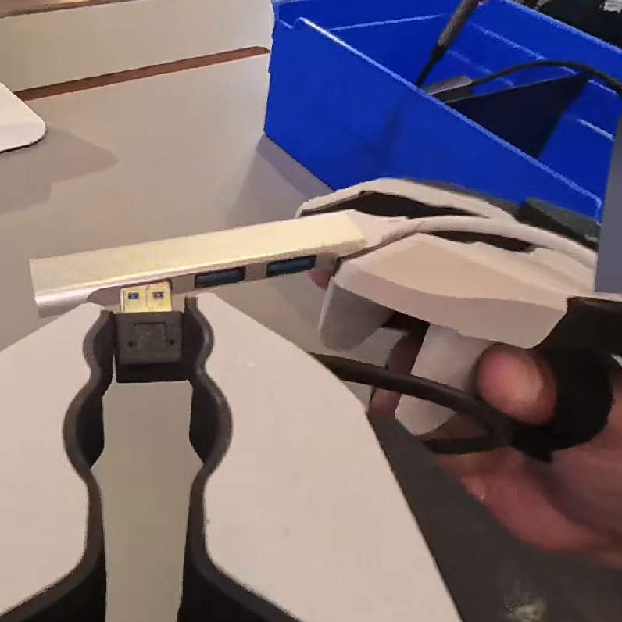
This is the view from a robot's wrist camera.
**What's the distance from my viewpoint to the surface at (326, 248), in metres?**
Close to 0.162 metres.

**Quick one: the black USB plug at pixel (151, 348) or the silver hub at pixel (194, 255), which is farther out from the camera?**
The silver hub is deeper.

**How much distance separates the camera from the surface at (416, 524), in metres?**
I'd estimate 0.080 metres.

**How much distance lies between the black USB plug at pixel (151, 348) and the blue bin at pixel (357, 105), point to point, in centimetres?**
The distance is about 36.8 centimetres.

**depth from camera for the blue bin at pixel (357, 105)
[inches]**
Estimated at 18.1 inches.

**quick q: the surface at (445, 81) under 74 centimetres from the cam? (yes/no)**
Yes.

